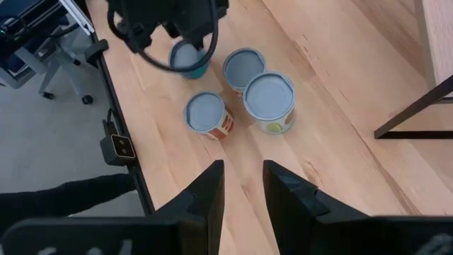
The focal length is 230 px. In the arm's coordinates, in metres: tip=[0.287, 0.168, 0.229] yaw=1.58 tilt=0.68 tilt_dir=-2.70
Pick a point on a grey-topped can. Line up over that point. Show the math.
Grey-topped can: pixel (244, 64)
Going straight down, the gripper lands at: (285, 181)
Error right in the image: about -0.045 m
Error up in the image: about 0.167 m
Image right, in the arm's axes = (cos(yaw), sin(yaw)) = (cos(1.58), sin(1.58)) = (-0.009, 1.000)
Image up, in the arm's axes = (-sin(yaw), cos(yaw)) = (-1.000, -0.009)
Move = error right * image right + error up * image up = -0.045 * (-0.009, 1.000) + 0.167 * (-1.000, -0.009) = (-0.167, -0.047) m
New position = tip + move = (0.287, 0.168) + (-0.167, -0.047) = (0.120, 0.121) m
Length of the move = sqrt((-0.167)^2 + (-0.047)^2) = 0.173 m
Lined up already (within 0.02 m)? 0.173 >= 0.02, so no
